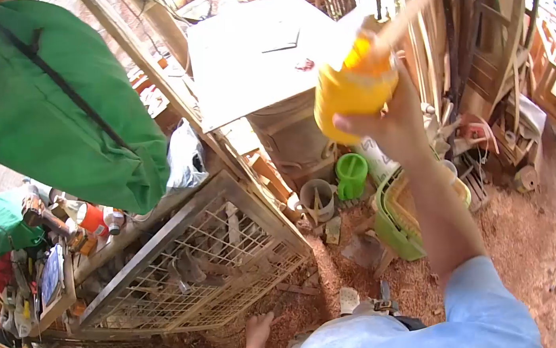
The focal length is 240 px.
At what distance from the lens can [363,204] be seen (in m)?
1.48

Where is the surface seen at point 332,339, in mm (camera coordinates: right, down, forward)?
(105, 298, 362)

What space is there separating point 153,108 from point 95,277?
90.4 cm

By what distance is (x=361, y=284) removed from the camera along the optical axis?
127.4cm

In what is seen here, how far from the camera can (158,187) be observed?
0.994ft

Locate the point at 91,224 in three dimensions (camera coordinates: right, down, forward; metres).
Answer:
(-0.485, 0.126, 0.487)

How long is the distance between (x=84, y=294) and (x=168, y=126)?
3.631 feet

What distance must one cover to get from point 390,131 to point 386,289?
4.288ft

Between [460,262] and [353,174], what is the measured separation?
67.6cm

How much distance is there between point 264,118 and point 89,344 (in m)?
1.58

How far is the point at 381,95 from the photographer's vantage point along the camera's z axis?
232 mm

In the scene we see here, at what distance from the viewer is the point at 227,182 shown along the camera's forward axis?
0.53 metres

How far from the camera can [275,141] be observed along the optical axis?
750mm

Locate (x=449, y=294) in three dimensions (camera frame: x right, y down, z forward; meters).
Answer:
(0.254, 0.170, 0.256)

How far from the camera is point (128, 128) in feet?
0.78

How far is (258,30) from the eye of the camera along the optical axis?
0.53 metres

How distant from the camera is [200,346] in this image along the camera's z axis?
49.34 inches
